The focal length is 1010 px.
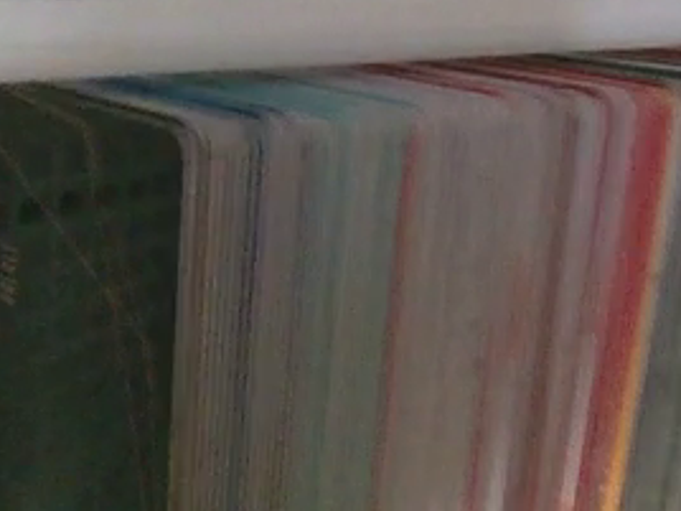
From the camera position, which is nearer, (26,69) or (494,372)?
(26,69)

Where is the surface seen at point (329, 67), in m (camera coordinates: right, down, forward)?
(-0.001, -0.023, 0.121)

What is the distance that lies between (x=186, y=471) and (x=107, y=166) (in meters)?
0.03

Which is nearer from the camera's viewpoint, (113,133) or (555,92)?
(113,133)

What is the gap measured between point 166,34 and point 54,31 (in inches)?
0.48

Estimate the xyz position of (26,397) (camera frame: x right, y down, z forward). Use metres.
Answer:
(-0.038, 0.017, 0.122)

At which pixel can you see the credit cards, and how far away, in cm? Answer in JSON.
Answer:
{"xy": [524, 364], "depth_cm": 12.9}

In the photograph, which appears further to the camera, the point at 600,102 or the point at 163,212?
the point at 600,102

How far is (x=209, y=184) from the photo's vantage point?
0.323ft

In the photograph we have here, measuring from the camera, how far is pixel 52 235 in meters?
0.11

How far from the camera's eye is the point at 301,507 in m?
0.12

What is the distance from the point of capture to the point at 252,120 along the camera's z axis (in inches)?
3.94

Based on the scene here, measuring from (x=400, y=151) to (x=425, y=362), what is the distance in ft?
0.09

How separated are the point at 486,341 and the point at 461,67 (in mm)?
37

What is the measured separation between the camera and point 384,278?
113 mm

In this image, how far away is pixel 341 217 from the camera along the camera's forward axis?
0.354 ft

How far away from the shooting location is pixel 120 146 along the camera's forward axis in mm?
102

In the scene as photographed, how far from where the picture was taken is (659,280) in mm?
139
